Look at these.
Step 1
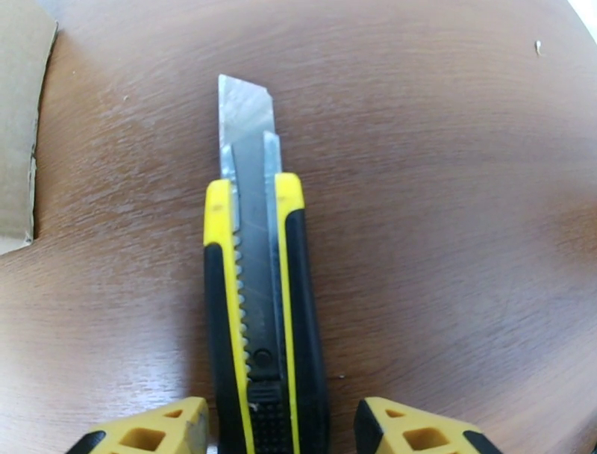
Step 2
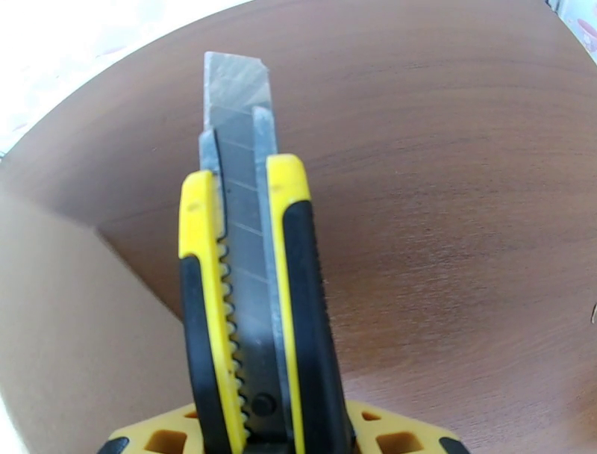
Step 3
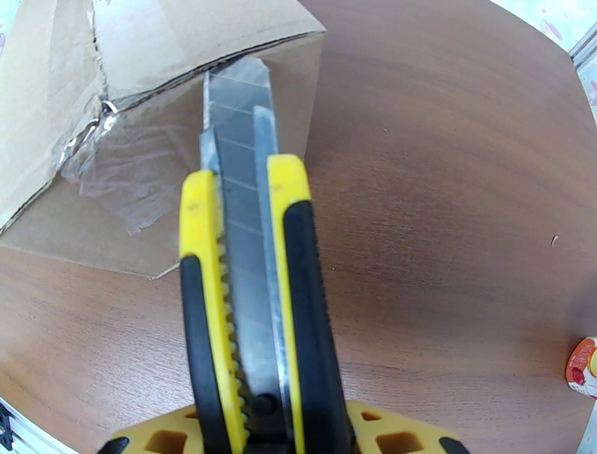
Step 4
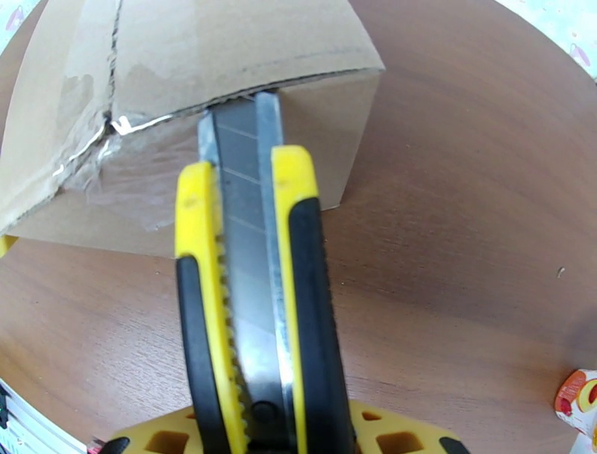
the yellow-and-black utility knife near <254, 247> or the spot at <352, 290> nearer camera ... yellow-and-black utility knife near <254, 247>
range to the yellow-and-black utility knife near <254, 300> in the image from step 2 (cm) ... 6
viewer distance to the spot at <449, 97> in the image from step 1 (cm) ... 10
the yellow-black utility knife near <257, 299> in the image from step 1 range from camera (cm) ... 9
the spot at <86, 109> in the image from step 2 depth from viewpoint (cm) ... 33
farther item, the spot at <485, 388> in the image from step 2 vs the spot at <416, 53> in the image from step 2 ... spot at <416, 53> in the image from step 2
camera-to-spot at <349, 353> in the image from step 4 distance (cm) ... 22
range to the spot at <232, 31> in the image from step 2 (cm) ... 28
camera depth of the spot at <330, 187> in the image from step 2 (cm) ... 21
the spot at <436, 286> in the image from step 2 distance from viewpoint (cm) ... 17
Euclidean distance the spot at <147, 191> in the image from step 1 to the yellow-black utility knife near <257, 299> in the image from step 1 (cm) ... 5
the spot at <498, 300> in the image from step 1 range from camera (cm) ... 10
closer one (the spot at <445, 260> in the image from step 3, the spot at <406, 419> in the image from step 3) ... spot at <406, 419> in the image from step 3
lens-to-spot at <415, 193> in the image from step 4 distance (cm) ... 23
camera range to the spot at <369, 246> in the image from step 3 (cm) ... 23
